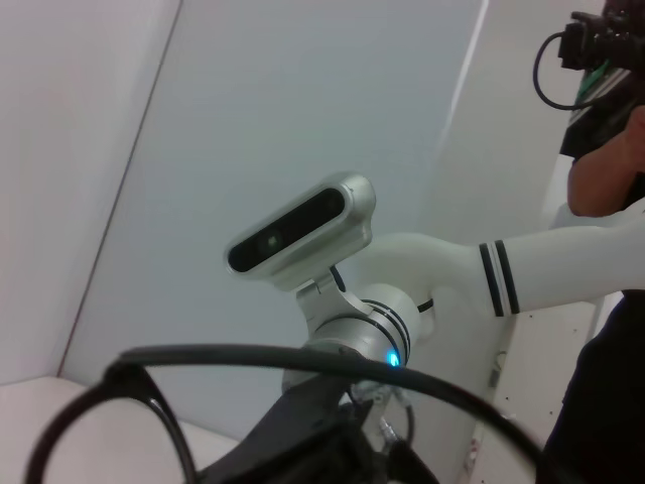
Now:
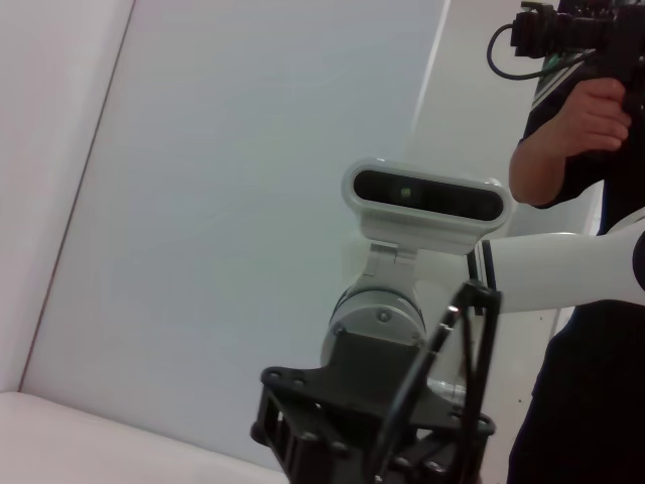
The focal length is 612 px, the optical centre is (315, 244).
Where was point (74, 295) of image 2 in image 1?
[113, 286]
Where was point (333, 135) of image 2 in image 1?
[367, 136]
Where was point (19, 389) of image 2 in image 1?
[58, 375]
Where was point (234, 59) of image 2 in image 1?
[273, 61]
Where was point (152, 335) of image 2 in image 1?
[186, 326]
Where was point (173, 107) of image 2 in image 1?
[213, 107]
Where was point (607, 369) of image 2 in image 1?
[640, 379]
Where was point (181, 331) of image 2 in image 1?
[214, 323]
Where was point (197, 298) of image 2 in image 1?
[230, 293]
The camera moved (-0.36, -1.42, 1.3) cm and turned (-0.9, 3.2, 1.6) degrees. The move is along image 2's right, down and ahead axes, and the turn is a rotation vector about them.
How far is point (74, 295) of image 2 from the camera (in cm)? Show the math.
In image 1: (113, 286)
Lens distortion: small
Without the rotation = (113, 286) rotated by (0.9, -3.2, -1.6) degrees = (76, 283)
Parallax in y = 283 − 295 = -12 px
Pixels from centre = 283 − 244 = 39 px
Depth = (focal length × move down − pixels from centre × move ahead) ÷ parallax = (612 × (-1.42) − 39 × 1.3) ÷ (-12) = (-869.04 − 50.7) ÷ (-12) = -919.74 ÷ (-12) = 76.6 cm
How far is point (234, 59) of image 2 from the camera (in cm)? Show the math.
In image 1: (273, 61)
Lens distortion: small
Without the rotation = (273, 61) rotated by (0.9, -3.2, -1.6) degrees = (233, 51)
Parallax in y = 51 − 59 = -8 px, too small to triangulate
Depth ≈ 77.7 cm
